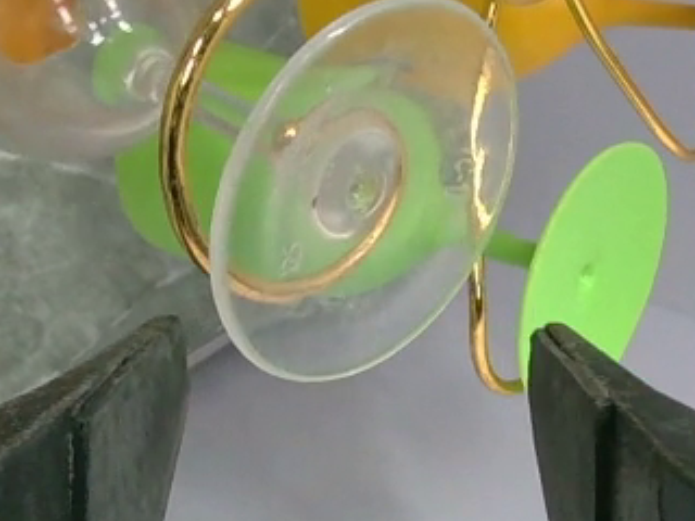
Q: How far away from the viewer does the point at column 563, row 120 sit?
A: Maybe 64.7 cm.
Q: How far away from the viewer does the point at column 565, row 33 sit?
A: Maybe 29.8 cm.
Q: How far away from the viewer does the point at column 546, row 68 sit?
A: Maybe 63.9 cm.
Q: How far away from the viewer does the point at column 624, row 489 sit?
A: Maybe 9.4 cm.
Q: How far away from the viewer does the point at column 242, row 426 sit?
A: Maybe 58.9 cm.
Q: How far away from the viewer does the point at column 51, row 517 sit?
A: Maybe 9.8 cm.
